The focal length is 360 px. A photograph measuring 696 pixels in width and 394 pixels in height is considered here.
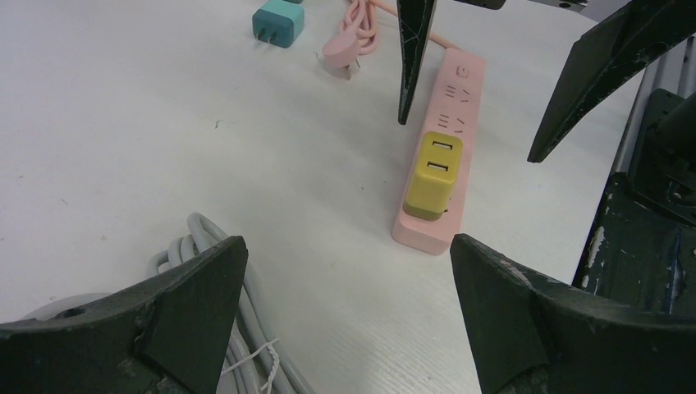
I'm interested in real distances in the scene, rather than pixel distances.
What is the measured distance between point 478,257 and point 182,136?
261 millimetres

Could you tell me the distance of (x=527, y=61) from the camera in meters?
0.427

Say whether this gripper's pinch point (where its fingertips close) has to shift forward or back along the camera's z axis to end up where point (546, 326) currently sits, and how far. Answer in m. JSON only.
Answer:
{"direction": "back", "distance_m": 0.072}

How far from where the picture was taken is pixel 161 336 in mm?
82

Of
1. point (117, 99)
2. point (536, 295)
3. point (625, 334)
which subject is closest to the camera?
point (625, 334)

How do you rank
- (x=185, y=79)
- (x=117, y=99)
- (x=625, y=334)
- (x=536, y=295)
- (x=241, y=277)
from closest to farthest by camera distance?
(x=625, y=334) < (x=536, y=295) < (x=241, y=277) < (x=117, y=99) < (x=185, y=79)

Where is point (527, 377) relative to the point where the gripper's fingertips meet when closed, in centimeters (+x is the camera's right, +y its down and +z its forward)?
(4.4, 2.6, -6.3)

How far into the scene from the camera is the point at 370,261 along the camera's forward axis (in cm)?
25.3

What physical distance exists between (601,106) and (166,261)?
461mm

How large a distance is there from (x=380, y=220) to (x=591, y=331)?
0.212m

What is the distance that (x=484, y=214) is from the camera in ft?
0.952

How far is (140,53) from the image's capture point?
339 mm

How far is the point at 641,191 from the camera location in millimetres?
319

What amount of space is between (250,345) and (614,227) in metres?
0.305

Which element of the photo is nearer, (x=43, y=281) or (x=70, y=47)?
(x=43, y=281)

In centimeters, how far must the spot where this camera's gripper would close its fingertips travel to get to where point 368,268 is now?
10.6

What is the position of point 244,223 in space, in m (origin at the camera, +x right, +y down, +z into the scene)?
(-0.078, 0.018, 0.255)

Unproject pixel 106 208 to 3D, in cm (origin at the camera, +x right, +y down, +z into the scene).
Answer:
(-17.4, 0.8, 24.7)

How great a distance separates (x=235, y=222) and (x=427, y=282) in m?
0.143

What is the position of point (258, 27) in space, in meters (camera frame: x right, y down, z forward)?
(-0.098, -0.176, 0.364)

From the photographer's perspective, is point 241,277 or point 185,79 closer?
point 241,277

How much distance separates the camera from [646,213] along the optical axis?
12.40 inches

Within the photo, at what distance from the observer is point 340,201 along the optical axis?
0.911 ft

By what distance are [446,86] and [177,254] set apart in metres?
0.264

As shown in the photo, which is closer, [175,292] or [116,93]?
[175,292]

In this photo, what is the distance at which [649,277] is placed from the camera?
10.93 inches

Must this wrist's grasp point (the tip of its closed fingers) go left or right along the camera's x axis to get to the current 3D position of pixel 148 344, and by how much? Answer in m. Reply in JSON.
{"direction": "left", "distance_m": 0.043}
